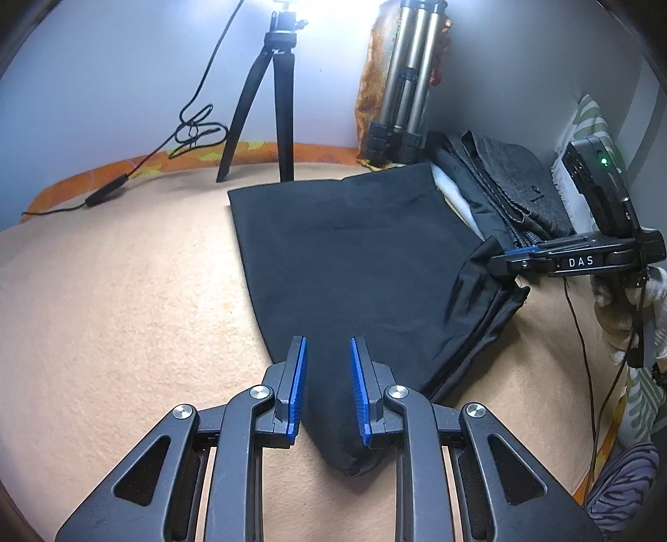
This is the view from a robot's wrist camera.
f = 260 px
the black pants located at (x=354, y=267) camera depth - 192 mm.
viewer distance to the bed located at (x=125, y=312) - 143 mm.
point (x=184, y=319) camera range - 154 mm.
distance from point (x=184, y=319) to the bed located at (x=125, y=312) - 53 mm.
deeper of point (x=181, y=367) and point (x=334, y=154) - Point (x=334, y=154).
